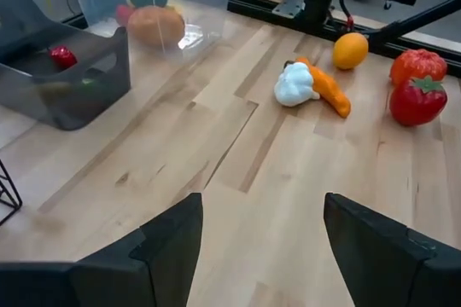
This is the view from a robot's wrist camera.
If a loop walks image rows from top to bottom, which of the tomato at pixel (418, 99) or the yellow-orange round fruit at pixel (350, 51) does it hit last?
the tomato

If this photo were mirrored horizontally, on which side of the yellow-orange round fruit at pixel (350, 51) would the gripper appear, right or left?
right

